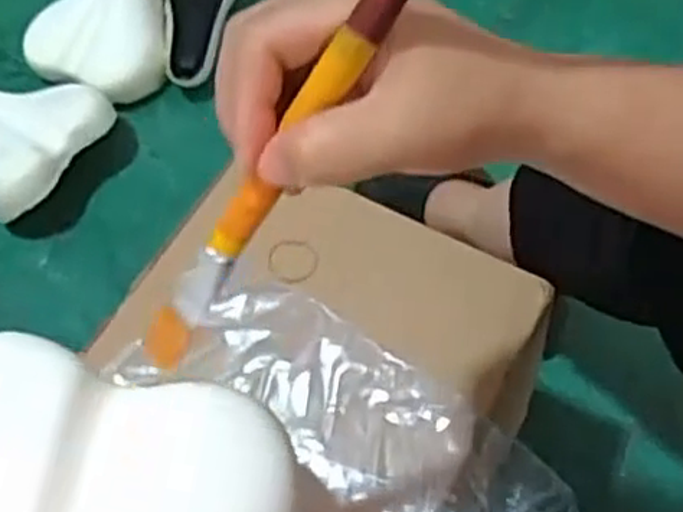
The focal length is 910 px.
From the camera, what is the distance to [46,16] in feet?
3.229

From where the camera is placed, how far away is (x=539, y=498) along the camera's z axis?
0.525 metres

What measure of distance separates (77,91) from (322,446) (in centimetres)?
53.4

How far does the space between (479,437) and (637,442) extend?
29.5 centimetres

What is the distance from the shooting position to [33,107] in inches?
36.25

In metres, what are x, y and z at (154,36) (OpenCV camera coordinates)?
(-0.205, -0.242, 0.987)

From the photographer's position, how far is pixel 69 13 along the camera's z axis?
0.988 meters

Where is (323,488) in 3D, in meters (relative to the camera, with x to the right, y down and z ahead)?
(-0.010, 0.132, 0.535)

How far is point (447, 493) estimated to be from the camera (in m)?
0.526

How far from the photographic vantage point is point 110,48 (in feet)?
3.226

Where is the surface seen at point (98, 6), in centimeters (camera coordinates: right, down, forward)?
(-26.7, -27.6, 98.7)

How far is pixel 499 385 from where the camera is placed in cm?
55.0

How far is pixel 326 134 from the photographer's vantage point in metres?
0.294

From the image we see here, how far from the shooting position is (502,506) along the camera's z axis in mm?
525
